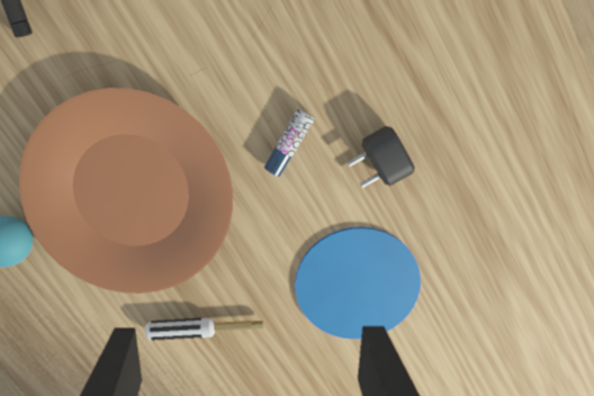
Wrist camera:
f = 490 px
In the left-right direction, the screwdriver near (194, 327) is displaced from the claw by 44 mm left.
Horizontally, the plate near (126, 190) is offset from the gripper to the left.
With the gripper as reference, point (17, 38) sits to the left.
Relative to the gripper, the battery near (289, 142) is on the right.
